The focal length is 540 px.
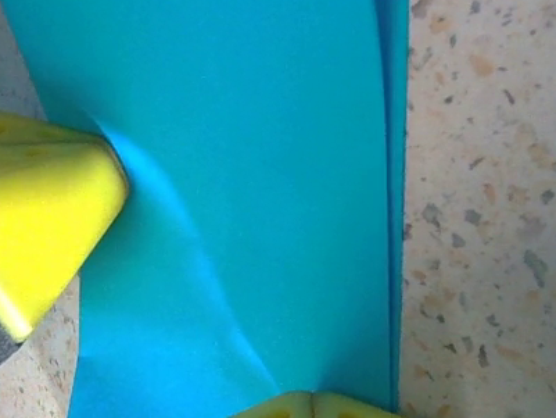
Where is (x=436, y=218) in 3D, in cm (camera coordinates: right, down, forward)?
(2.2, 0.1, 7.3)

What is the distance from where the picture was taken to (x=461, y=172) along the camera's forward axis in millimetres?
70

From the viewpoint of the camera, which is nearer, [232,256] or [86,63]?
[232,256]

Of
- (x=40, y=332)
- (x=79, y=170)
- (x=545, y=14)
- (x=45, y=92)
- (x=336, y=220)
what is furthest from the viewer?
(x=40, y=332)

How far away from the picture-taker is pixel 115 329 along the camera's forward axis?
133mm

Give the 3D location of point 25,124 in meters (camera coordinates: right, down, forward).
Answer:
(-0.058, -0.019, 0.127)

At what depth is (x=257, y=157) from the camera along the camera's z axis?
0.093 meters

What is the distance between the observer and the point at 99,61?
11.9 centimetres

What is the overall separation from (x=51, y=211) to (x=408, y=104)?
71 mm

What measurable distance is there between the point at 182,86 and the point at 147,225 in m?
0.033

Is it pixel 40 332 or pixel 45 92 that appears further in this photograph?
pixel 40 332

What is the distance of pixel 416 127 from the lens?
7.4 centimetres

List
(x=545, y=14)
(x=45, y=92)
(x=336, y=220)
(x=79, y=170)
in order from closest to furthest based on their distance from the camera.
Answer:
(x=545, y=14)
(x=336, y=220)
(x=79, y=170)
(x=45, y=92)

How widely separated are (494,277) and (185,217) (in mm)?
63

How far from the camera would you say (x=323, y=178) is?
0.278ft

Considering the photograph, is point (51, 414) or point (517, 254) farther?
point (51, 414)

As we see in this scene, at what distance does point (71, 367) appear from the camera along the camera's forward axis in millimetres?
168

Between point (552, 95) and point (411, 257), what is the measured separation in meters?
0.029

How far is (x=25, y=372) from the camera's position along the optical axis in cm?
19.8

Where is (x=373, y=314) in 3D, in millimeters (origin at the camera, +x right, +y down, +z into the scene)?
(15, 16, 82)

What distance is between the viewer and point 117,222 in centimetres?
12.8

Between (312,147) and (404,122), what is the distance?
0.053 ft
